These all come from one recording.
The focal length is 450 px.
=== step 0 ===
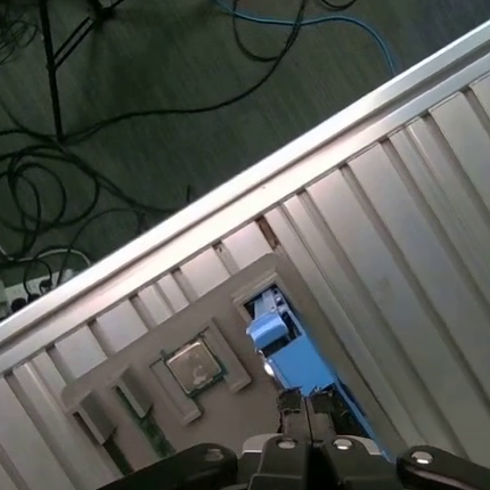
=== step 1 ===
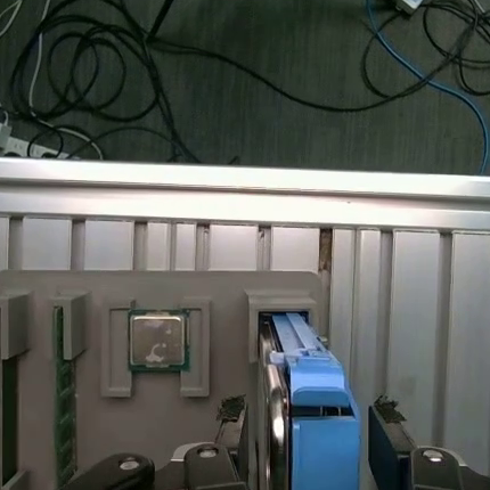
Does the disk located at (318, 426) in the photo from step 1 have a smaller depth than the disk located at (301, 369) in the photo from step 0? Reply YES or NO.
YES
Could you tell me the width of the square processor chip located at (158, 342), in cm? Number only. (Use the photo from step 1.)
3.5
